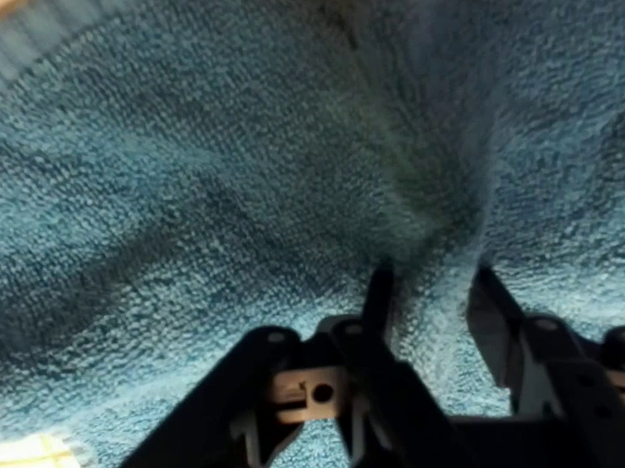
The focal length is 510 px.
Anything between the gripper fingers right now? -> A raised fold of blue towel
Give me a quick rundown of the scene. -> A rumpled blue terry towel fills nearly the whole view, with a raised fold running down toward the black gripper fingers at the bottom. A bit of yellow and white shows in the bottom left corner, and a small strip of tan shows at the top left.
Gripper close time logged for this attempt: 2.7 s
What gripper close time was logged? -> 2.7 s
Relative to the camera, is pixel (286, 361) nearer than pixel (216, 52)? -> Yes
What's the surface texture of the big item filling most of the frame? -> Fuzzy, looped terry texture
